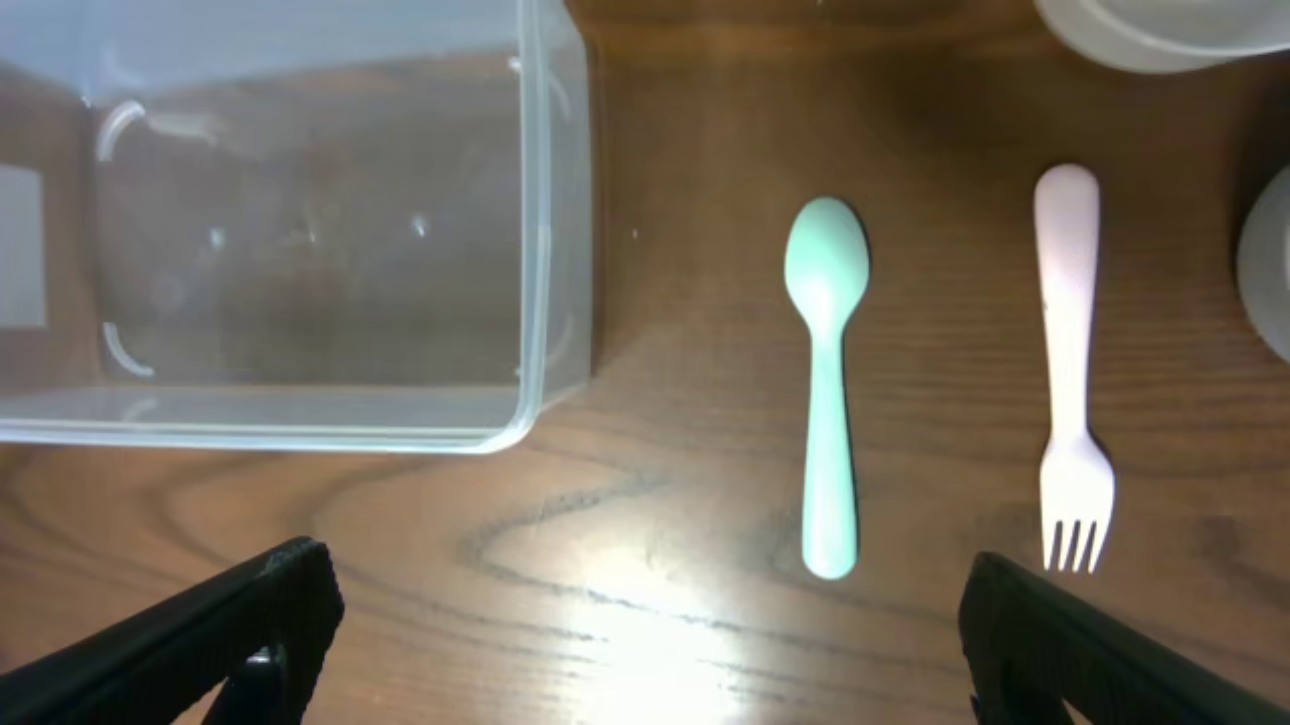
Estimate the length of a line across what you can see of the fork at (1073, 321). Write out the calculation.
Real span ≈ 15.8 cm
Opposite edges: (1070, 165), (1079, 568)
Span in pixels = √((1079 - 1070)² + (568 - 165)²) = 403 px
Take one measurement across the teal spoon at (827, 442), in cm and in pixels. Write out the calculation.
Real span ≈ 15.9 cm
Opposite edges: (827, 198), (827, 578)
Span in pixels = 578 - 198 = 380 px
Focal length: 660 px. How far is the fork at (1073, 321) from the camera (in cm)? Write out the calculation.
Depth = focal length × real span / span in pixels = 660 × 15.8 / 403 = 25.9 cm
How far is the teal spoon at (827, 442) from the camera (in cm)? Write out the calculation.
Depth = focal length × real span / span in pixels = 660 × 15.9 / 380 = 27.6 cm
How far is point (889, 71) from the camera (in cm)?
26.6
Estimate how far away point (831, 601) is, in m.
0.281
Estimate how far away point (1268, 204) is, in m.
0.234
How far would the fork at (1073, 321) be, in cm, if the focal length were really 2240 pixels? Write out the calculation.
Depth = focal length × real span / span in pixels = 2240 × 15.8 / 403 = 87.8 cm
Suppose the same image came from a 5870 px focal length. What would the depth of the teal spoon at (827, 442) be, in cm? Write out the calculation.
Depth = focal length × real span / span in pixels = 5870 × 15.9 / 380 = 245.6 cm
